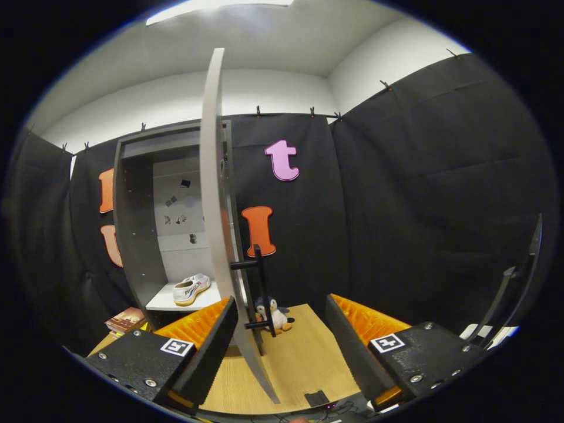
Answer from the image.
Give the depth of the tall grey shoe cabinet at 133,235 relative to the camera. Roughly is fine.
0.49 m.

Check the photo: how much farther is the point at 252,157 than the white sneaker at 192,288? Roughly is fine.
Approximately 0.49 m.

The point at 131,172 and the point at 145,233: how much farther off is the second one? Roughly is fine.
0.09 m farther.

